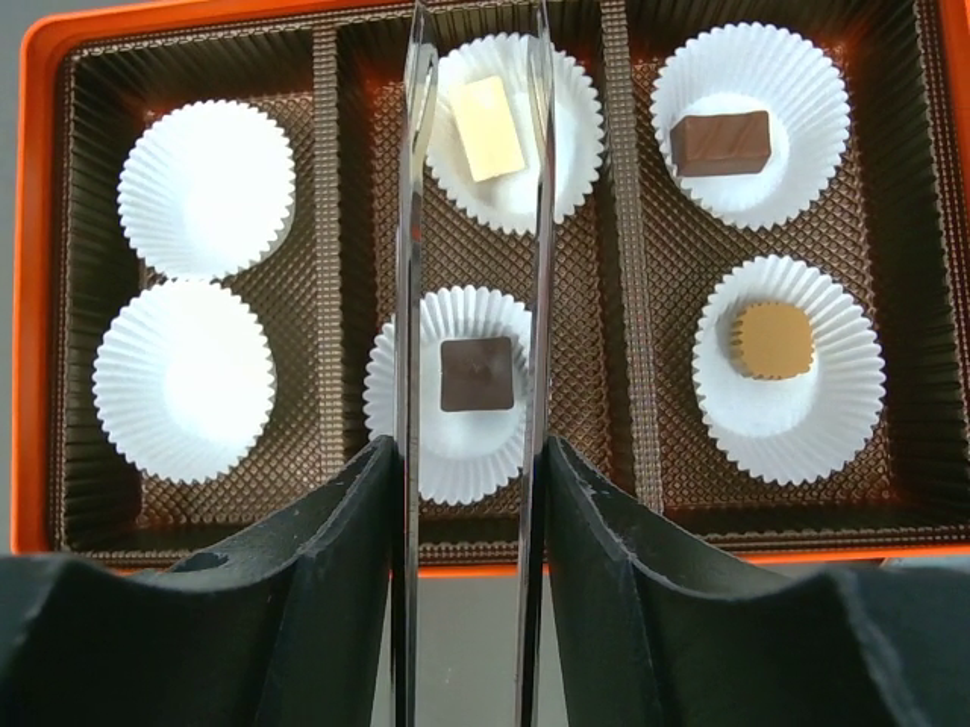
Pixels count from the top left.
Determine whether the dark chocolate at (722, 144) or the tray at (641, 261) is closer to the gripper's fingertip. -> The tray is the nearer one.
Which side would I find the orange box at (58, 34) on relative to my fingers, left or right? -> Left!
How far are the gripper fingertips from the pale tan chocolate at (773, 347)? Roughly is fine. -> It's 13 cm.
How much more must the gripper move forward for its fingers to be level with the orange box at (58, 34)? Roughly is fine. -> About 15 cm.
